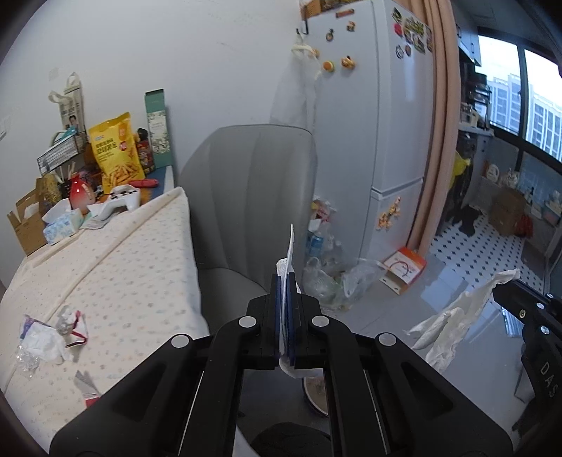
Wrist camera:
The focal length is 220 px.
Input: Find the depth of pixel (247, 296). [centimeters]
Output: roughly 62.5 cm
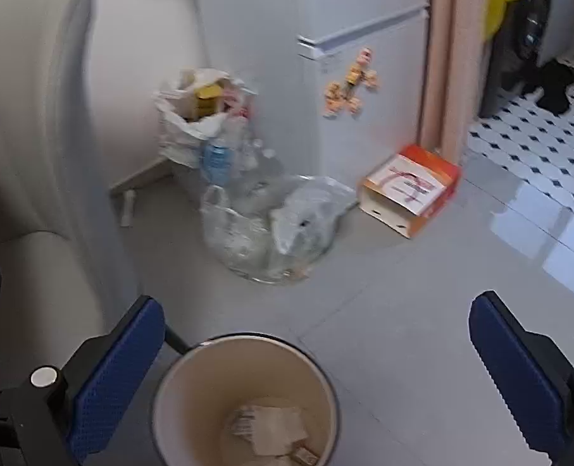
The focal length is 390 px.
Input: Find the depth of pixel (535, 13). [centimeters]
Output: roughly 119.1 cm
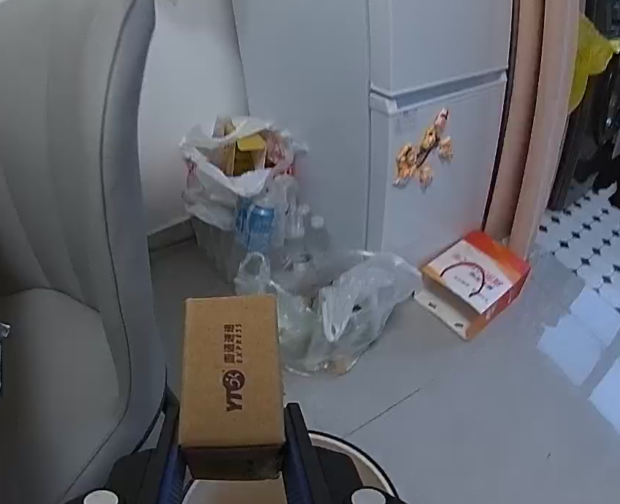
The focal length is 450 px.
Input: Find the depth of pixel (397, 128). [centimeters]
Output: roughly 82.9 cm
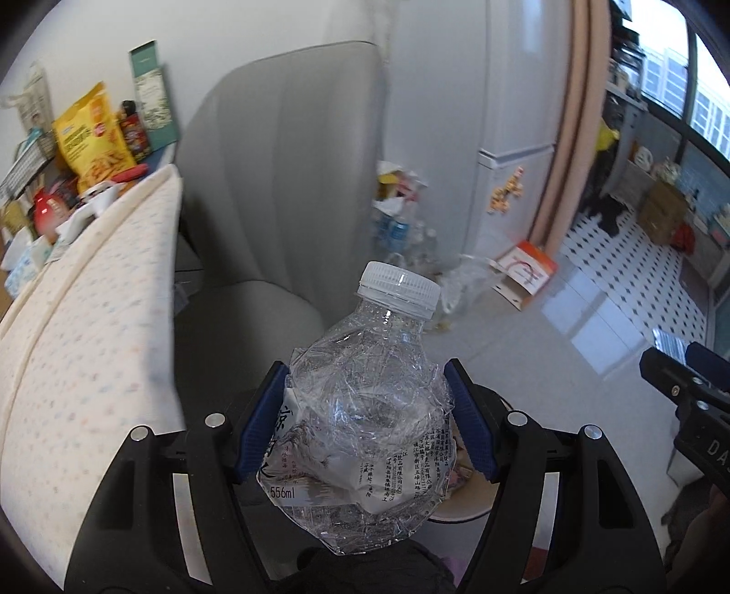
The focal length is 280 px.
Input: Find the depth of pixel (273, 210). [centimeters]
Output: roughly 47.0 cm
